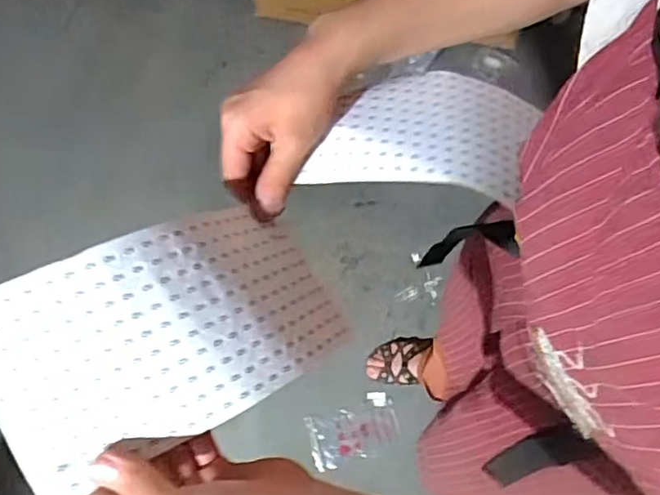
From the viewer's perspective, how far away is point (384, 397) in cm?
134.5

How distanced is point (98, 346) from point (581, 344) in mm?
268

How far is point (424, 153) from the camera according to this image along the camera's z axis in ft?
1.40

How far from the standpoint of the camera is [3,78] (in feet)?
5.54

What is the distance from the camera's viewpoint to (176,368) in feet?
1.15

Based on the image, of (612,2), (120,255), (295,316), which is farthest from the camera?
(295,316)

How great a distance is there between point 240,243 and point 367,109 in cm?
14.4

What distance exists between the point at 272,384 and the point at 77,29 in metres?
1.52

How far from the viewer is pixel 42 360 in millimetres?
327

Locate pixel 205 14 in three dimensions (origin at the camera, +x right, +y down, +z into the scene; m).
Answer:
(-0.327, -0.613, 1.575)

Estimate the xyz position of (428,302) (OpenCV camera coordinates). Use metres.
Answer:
(0.229, 0.129, 1.386)

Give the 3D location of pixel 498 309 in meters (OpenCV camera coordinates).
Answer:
(0.144, 0.053, 0.506)

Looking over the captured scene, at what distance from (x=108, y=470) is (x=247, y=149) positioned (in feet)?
0.75

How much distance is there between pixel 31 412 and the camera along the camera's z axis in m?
0.33

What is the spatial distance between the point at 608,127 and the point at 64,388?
1.026 feet

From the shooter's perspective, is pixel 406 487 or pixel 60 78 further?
pixel 60 78

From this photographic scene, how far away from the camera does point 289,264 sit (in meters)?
0.43

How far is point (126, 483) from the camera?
0.32 meters

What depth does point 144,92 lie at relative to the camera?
5.570 feet

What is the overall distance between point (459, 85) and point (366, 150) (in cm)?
10.4

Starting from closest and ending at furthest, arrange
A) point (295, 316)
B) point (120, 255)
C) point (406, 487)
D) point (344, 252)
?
point (120, 255), point (295, 316), point (406, 487), point (344, 252)

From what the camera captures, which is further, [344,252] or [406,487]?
[344,252]

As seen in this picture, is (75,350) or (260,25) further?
(260,25)
